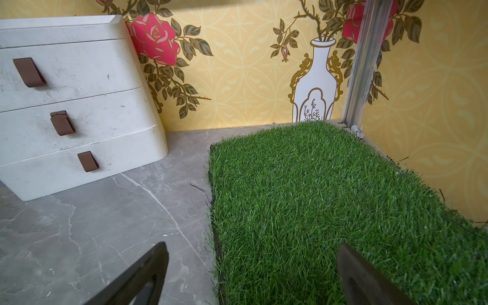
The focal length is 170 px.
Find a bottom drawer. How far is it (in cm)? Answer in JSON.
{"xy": [136, 154], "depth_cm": 38.8}
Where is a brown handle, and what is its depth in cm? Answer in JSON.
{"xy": [60, 121], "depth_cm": 30.1}
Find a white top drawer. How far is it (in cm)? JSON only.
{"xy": [92, 68], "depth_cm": 29.8}
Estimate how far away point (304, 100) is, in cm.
53.1
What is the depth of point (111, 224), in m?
0.27
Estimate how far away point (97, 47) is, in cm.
29.1
